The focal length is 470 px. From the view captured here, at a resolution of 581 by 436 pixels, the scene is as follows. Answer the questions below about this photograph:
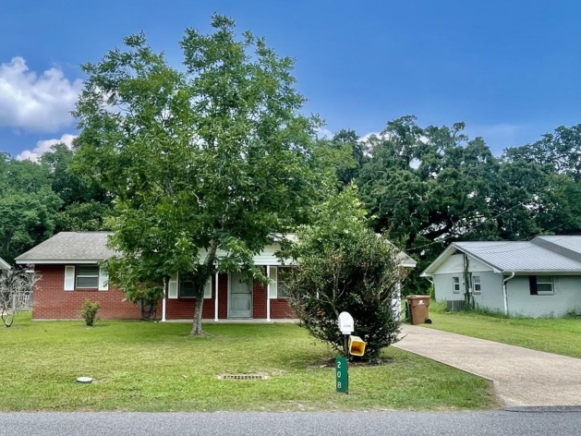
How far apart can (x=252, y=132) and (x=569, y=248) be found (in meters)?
17.7

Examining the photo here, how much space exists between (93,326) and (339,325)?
1084 centimetres

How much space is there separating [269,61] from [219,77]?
6.29 feet

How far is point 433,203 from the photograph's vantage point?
34.2 m

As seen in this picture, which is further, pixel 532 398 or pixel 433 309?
pixel 433 309

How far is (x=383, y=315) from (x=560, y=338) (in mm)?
7832

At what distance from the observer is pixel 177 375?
708 centimetres

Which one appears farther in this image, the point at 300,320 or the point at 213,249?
the point at 213,249

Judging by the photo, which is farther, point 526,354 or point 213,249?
point 213,249

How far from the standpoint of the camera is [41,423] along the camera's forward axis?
4556 mm

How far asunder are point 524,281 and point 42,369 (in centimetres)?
1987

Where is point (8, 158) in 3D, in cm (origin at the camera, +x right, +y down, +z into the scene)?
(-2728, -578, 4400)

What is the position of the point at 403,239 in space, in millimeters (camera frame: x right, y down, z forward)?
(1943, 376, 8335)

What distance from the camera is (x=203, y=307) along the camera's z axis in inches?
724

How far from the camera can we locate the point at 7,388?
235 inches

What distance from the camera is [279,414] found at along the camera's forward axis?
16.8 ft

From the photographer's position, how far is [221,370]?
7606mm

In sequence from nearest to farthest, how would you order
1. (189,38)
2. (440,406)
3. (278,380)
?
(440,406)
(278,380)
(189,38)

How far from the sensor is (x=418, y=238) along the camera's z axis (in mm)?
35102

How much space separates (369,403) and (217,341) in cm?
679

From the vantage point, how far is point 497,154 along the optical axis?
40122mm

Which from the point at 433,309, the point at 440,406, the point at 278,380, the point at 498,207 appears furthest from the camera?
the point at 498,207

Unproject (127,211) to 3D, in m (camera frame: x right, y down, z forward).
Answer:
(-4.28, -0.16, 12.15)
